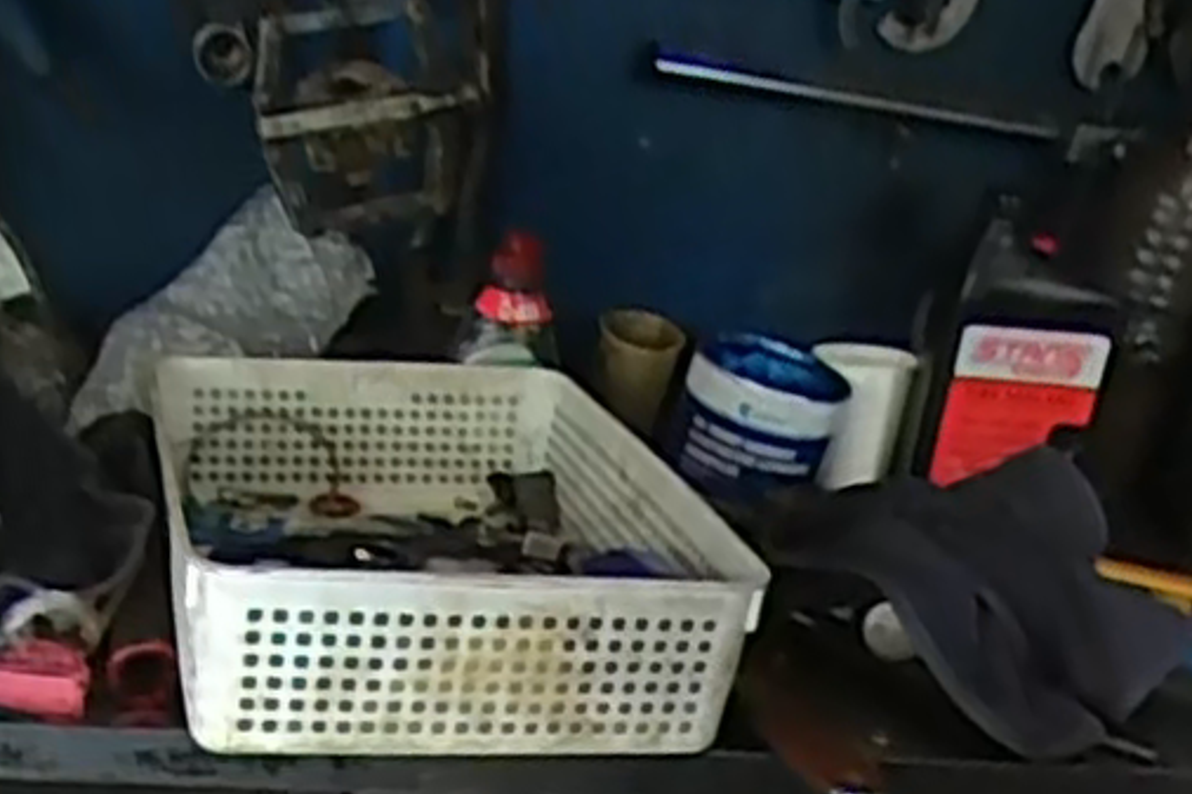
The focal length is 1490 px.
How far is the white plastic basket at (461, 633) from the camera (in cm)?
75.6
